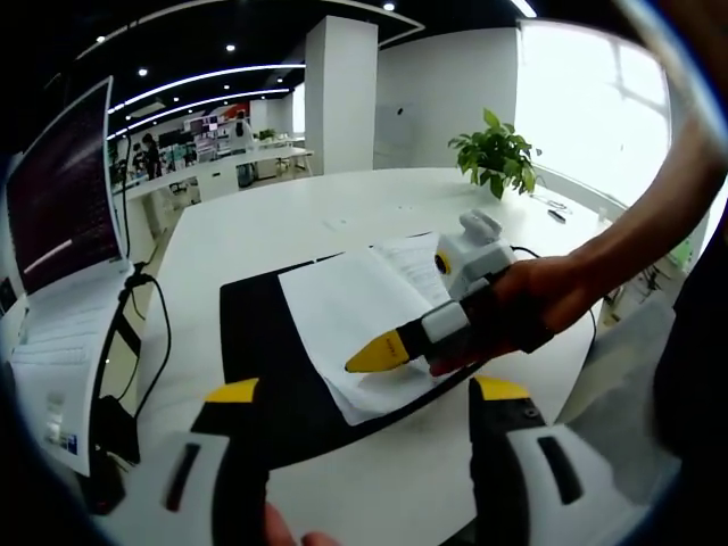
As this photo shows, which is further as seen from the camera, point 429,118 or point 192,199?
point 192,199

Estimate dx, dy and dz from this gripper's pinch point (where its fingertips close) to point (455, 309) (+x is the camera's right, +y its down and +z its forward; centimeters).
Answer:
(6.9, -2.8, 6.9)

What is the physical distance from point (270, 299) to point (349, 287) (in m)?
0.129

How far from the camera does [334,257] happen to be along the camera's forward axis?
451 millimetres

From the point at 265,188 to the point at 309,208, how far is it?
1.286 ft

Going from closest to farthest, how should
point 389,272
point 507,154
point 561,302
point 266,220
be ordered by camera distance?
1. point 561,302
2. point 389,272
3. point 266,220
4. point 507,154

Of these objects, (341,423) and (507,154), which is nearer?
(341,423)

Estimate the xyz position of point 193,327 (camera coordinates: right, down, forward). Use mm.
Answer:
(-264, 83, 291)

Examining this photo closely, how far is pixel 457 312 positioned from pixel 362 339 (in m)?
0.144

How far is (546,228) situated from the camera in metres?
0.679

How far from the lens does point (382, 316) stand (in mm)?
325

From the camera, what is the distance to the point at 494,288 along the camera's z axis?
0.188 metres

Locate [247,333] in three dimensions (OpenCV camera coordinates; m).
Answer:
(-0.163, 0.083, 0.292)

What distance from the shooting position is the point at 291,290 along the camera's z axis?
1.221 feet

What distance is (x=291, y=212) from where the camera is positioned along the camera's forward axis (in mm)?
668

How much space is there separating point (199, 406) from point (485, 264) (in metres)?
0.339

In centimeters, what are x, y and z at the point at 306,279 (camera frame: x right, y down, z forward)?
(-10.1, 1.1, 39.5)

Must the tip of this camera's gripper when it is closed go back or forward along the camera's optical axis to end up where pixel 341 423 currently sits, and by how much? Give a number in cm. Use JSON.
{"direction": "forward", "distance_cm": 8.7}

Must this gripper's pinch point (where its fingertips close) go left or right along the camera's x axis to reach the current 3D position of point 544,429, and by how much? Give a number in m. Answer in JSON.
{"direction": "right", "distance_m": 0.058}

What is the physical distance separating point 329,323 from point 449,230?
418 mm

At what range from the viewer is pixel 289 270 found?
16.49 inches

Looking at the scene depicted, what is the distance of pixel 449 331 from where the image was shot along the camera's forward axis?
17.8 centimetres

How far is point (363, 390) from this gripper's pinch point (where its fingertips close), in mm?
136

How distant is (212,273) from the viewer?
0.406 metres

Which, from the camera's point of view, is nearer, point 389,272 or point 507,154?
point 389,272

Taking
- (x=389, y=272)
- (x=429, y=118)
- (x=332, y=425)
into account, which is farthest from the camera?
(x=429, y=118)

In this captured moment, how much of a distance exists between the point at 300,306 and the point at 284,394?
0.464 feet
